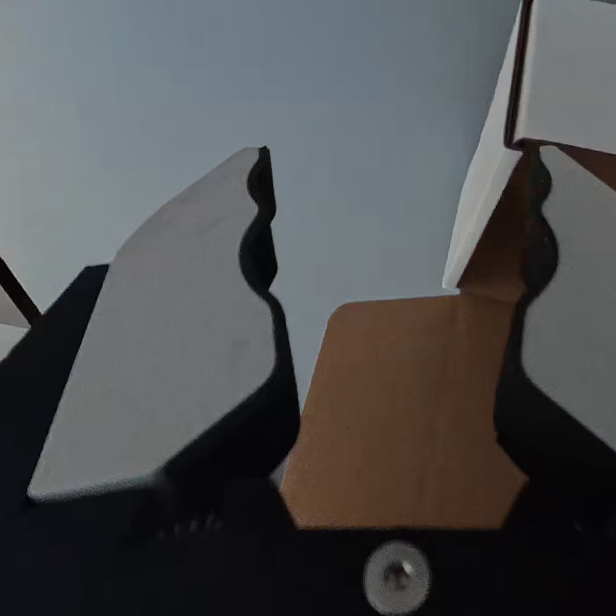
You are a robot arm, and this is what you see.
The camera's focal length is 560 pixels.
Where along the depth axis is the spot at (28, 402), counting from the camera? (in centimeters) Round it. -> 8 cm.
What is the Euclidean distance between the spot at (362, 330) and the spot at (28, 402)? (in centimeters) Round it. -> 12 cm.
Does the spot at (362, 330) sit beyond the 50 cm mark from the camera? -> Nope.
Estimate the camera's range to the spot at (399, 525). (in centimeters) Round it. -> 16 cm.
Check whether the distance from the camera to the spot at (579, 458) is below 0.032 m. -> Nope.
